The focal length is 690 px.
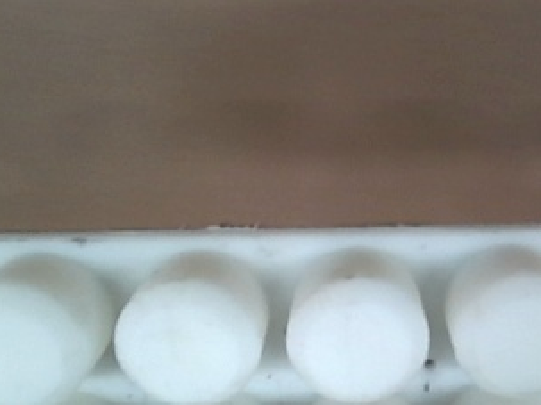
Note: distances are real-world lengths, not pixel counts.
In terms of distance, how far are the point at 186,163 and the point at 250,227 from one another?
0.060 feet

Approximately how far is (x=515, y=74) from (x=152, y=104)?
7.2 cm

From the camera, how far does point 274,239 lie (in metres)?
0.135

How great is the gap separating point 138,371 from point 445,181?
0.231ft

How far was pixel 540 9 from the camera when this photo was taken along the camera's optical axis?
129 millimetres

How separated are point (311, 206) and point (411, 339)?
0.037m

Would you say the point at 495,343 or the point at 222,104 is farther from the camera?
the point at 222,104

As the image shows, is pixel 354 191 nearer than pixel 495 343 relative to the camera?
No

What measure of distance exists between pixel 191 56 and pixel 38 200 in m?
0.044

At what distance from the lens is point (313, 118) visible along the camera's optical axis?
0.460 ft

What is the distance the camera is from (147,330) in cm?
12.9

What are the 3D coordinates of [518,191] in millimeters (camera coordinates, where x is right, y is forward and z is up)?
(52, 140, 2)

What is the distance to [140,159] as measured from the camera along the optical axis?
147mm

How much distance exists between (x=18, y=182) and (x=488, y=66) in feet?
0.320

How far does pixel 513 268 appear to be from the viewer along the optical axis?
0.394 feet

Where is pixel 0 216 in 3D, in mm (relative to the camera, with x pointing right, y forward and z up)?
(-54, 153, -3)

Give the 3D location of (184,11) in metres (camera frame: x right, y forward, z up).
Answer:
(-0.016, 0.137, 0.036)

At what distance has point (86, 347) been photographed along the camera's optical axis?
0.135m

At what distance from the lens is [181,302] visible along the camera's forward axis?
0.417ft

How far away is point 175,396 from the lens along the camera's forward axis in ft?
0.431
